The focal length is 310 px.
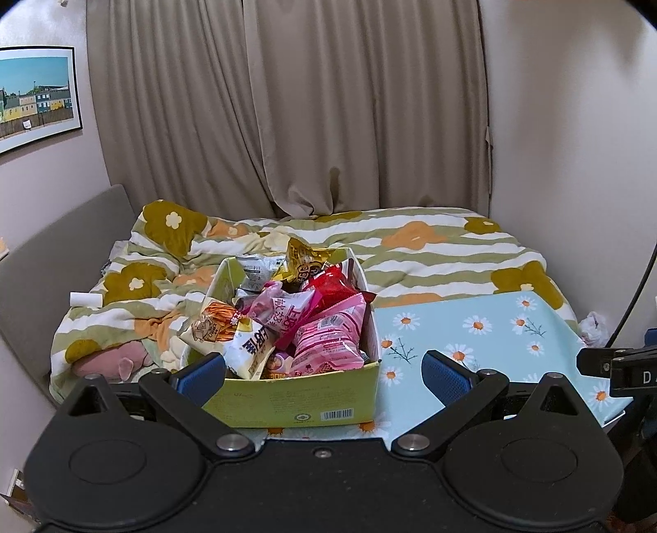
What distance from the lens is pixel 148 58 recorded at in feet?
3.559

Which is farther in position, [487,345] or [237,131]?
[237,131]

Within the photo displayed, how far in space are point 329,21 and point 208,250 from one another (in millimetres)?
1241

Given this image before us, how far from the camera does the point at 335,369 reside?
336 mm

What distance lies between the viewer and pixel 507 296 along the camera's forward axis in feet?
1.955

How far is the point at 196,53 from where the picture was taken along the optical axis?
1.111 metres

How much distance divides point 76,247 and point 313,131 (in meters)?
1.245

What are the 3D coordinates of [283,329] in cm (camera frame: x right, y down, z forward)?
(-5.3, 6.2, 40.0)

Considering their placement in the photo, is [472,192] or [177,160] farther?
[472,192]

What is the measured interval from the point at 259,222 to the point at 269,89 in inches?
27.44

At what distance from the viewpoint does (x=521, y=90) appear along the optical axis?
3.218 feet

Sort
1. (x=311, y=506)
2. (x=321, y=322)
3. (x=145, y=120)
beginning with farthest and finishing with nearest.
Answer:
(x=145, y=120) > (x=321, y=322) > (x=311, y=506)

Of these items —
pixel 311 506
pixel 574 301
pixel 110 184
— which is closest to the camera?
pixel 311 506

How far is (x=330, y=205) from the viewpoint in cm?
158.7

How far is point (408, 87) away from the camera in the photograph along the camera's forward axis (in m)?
1.292

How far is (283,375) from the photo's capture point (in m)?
0.398

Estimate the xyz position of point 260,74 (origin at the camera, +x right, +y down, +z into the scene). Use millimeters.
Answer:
(-295, -980, 1171)

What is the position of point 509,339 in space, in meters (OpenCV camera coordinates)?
(0.346, 0.105, 0.489)

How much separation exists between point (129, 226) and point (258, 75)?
107.1cm

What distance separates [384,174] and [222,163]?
88.4 cm

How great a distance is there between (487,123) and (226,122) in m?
1.397

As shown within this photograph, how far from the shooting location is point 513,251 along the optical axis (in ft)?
3.471
